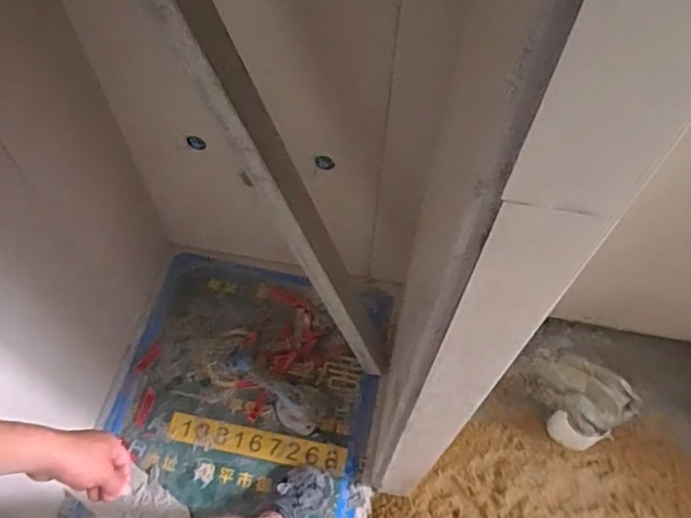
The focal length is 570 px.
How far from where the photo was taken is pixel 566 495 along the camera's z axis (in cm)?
135.3

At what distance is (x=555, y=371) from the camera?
136.4cm

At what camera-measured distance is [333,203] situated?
1.36 m

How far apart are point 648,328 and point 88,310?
4.819 feet

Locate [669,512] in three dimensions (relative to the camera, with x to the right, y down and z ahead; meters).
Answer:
(0.778, 0.607, 1.363)

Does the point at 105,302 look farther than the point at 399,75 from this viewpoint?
Yes

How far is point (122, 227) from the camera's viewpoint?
142.5cm

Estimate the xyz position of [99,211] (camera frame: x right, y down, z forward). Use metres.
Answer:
(-0.585, -0.113, 1.349)

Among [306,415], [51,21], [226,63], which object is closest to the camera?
[226,63]

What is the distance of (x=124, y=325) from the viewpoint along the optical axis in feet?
4.86

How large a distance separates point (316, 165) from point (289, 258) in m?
0.41

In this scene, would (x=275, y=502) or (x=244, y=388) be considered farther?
(x=244, y=388)

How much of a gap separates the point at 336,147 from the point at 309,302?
479 mm

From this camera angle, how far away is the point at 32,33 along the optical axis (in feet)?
3.39

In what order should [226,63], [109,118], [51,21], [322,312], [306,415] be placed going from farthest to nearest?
[322,312] → [306,415] → [109,118] → [51,21] → [226,63]

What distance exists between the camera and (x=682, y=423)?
152.8 centimetres

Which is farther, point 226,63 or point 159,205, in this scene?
point 159,205

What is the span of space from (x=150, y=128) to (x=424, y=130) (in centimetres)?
59.0

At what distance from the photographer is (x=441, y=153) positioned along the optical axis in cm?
125.9

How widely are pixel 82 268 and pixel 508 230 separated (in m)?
1.21

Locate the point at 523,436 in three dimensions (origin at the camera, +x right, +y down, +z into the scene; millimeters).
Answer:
(453, 450, 1447)

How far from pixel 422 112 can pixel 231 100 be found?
487 mm

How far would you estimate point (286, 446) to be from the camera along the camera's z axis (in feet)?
4.54
